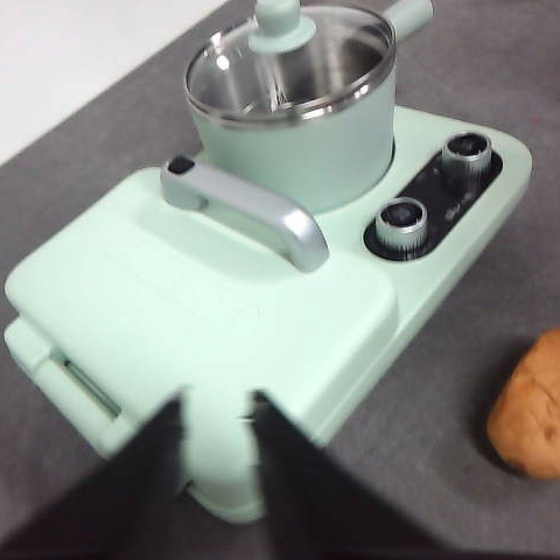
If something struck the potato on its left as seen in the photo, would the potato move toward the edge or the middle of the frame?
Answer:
The edge
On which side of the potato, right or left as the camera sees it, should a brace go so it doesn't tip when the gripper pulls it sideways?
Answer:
Left
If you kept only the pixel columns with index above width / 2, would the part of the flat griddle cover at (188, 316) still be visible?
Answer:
No
